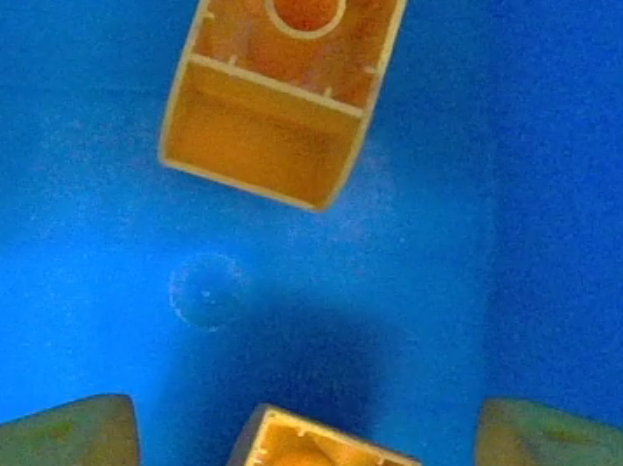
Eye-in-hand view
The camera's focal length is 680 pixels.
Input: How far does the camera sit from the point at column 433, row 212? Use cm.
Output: 15.2 cm.
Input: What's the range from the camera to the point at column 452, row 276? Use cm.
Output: 15.3 cm.
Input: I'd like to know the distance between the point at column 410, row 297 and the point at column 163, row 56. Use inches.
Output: 3.0 in.
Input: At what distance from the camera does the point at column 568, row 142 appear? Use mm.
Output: 127 mm.
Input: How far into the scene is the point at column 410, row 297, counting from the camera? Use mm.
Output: 152 mm.
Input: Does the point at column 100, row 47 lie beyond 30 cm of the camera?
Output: No.
